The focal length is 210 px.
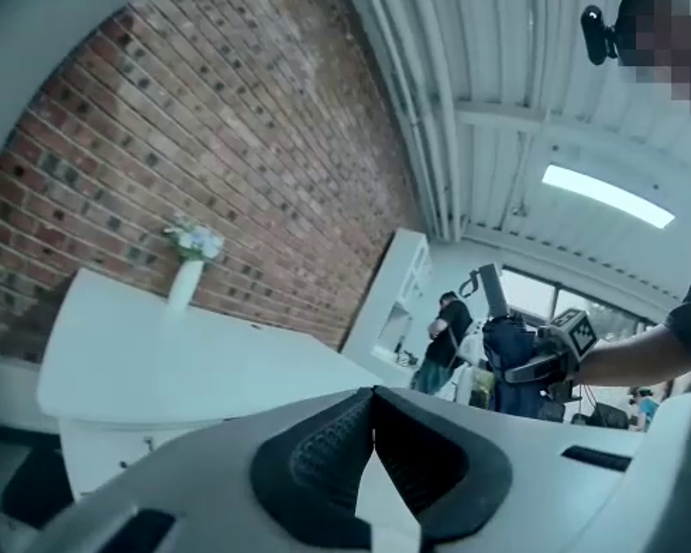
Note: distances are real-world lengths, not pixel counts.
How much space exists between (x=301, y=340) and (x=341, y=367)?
0.297 meters

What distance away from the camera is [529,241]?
2386 mm

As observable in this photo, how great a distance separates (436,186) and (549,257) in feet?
6.381

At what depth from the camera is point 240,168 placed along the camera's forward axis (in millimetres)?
793

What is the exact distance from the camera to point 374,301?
1.856 m

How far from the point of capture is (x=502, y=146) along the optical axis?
59.85 inches

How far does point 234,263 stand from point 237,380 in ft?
1.895

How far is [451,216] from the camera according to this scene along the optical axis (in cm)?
254.2

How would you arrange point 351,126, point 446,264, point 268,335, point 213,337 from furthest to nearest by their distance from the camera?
point 446,264
point 351,126
point 268,335
point 213,337

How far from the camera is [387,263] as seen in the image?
193.0cm

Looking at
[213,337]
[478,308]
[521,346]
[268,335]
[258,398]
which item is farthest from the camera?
[478,308]

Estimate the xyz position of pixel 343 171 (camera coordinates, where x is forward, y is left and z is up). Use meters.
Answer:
(1.262, 0.021, 0.655)

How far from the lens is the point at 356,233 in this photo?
5.193 feet

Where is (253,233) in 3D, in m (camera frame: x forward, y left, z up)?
(0.946, 0.425, 0.197)

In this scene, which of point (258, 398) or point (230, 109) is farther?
point (230, 109)

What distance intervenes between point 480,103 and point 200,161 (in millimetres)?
1947

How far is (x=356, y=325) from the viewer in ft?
6.079

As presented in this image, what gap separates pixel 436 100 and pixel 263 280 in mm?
1754

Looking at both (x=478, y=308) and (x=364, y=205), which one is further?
(x=478, y=308)

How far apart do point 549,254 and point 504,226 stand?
769 millimetres

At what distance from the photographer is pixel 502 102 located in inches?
45.30

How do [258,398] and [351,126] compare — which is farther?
[351,126]

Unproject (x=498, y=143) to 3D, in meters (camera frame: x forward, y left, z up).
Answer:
(1.519, -1.394, 1.270)
